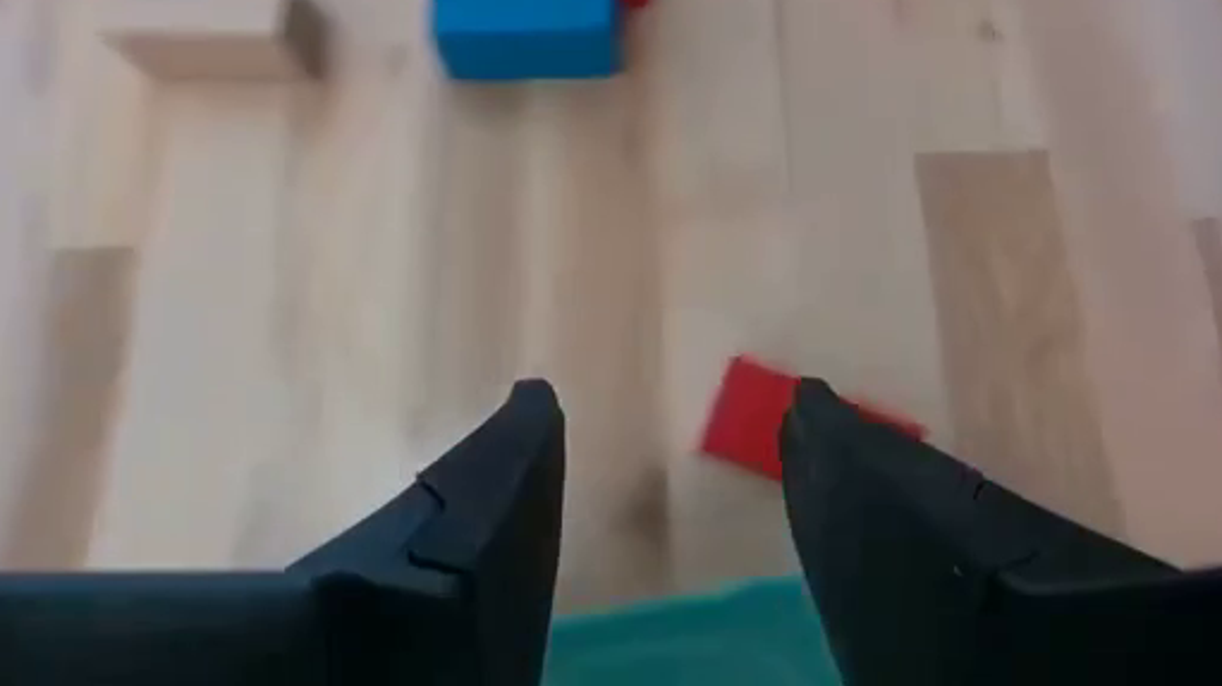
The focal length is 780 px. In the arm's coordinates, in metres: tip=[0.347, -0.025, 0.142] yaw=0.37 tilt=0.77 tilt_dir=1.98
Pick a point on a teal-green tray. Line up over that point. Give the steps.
Teal-green tray: pixel (721, 651)
Spot straight below the gripper: (648, 533)
Error right in the image ≈ 0.020 m
Error up in the image ≈ -0.031 m
Image right, in the arm's axes = (cos(yaw), sin(yaw)) = (cos(0.37), sin(0.37)) = (0.932, 0.362)
Image up, in the arm's axes = (-sin(yaw), cos(yaw)) = (-0.362, 0.932)
Move = error right · image right + error up · image up = 0.020 · (0.932, 0.362) + (-0.031) · (-0.362, 0.932) = (0.030, -0.022) m
Target = tip + move = (0.347, -0.025) + (0.030, -0.022) = (0.377, -0.047) m
Length of the move = √(0.030² + (-0.022)²) = 0.037 m
Already lined up (within 0.02 m)? 0.037 ≥ 0.02, so no
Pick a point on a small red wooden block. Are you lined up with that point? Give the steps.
Small red wooden block: pixel (752, 402)
Spot straight below the gripper: (648, 533)
Error right in the image ≈ 0.031 m
Error up in the image ≈ 0.035 m
Image right, in the arm's axes = (cos(yaw), sin(yaw)) = (cos(0.37), sin(0.37)) = (0.932, 0.362)
Image up, in the arm's axes = (-sin(yaw), cos(yaw)) = (-0.362, 0.932)
Move = error right · image right + error up · image up = 0.031 · (0.932, 0.362) + 0.035 · (-0.362, 0.932) = (0.016, 0.044) m
Target = tip + move = (0.347, -0.025) + (0.016, 0.044) = (0.363, 0.019) m
Length of the move = √(0.016² + 0.044²) = 0.047 m
Lined up (within 0.02 m)? 0.047 ≥ 0.02, so no
